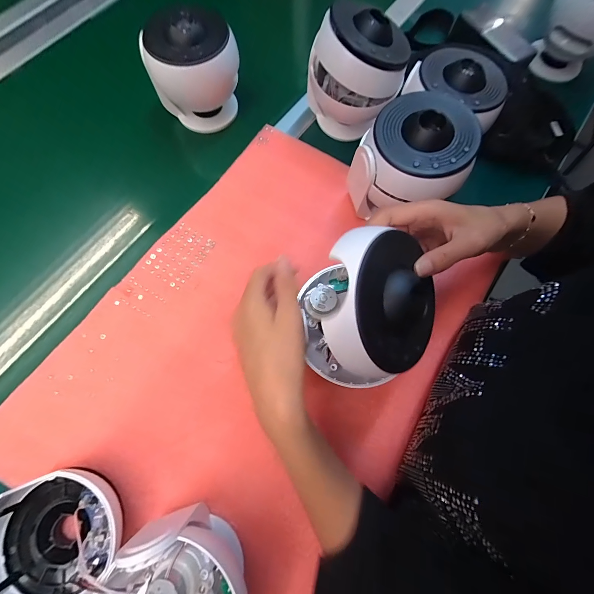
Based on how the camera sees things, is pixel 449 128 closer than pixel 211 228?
Yes

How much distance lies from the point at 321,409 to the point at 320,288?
15.3 centimetres

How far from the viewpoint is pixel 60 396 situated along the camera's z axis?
1.030 feet

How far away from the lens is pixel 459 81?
0.326 metres

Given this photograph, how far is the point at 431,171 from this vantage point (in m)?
0.275

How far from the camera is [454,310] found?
365mm

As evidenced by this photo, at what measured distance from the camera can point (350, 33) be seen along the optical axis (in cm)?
30.5

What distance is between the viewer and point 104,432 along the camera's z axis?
0.996 feet

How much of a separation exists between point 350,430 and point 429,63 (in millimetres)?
429

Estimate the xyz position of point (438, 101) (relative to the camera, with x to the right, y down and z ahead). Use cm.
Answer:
(14.9, -20.5, 30.1)

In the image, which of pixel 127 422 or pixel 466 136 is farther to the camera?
pixel 127 422

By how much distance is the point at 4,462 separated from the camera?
0.290 meters

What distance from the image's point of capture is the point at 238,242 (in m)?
0.377

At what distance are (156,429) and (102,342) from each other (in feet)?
0.385

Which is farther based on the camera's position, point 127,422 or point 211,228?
point 211,228

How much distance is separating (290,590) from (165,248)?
0.384 metres

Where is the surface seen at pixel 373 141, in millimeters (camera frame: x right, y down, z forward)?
(78, -160, 295)

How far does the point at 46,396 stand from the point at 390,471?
0.380 m

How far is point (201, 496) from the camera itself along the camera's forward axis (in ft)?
0.957

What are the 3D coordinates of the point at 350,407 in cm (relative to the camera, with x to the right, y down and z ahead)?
(6.0, 12.5, 32.3)

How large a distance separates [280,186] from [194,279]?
178 millimetres
